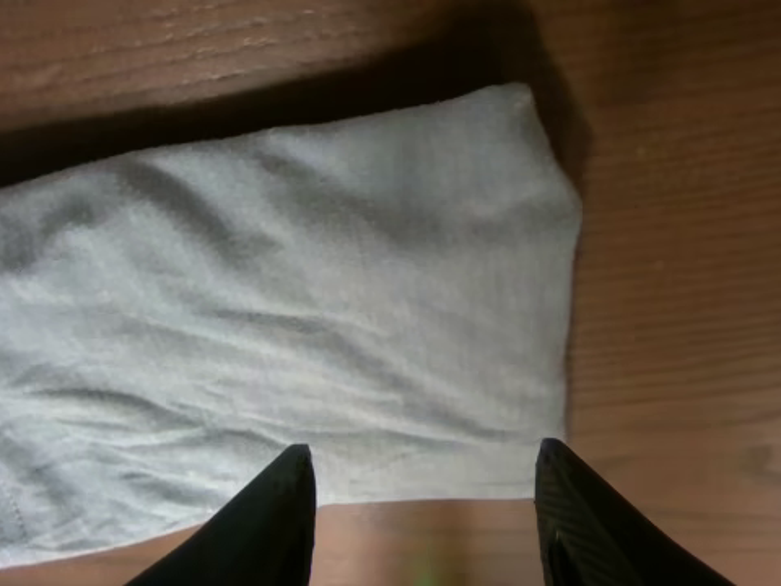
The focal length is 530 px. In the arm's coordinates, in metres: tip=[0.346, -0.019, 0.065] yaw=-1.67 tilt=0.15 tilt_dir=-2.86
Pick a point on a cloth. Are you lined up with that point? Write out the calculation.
Cloth: pixel (192, 306)
Spot straight below the gripper: (410, 304)
Error right in the picture ≈ -0.059 m
Error up in the picture ≈ -0.002 m
Picture right, in the arm's axes = (cos(yaw), sin(yaw)) = (cos(-1.67), sin(-1.67)) = (-0.099, -0.995)
Picture up, in the arm's axes = (-sin(yaw), cos(yaw)) = (0.995, -0.099)
Move = error right * picture right + error up * picture up = -0.059 * (-0.099, -0.995) + (-0.002) * (0.995, -0.099) = (0.004, 0.059) m
Target = tip + move = (0.346, -0.019) + (0.004, 0.059) = (0.350, 0.040) m
Length of the move = sqrt(0.004^2 + 0.059^2) = 0.059 m
Lined up (within 0.02 m)? 0.059 >= 0.02, so no
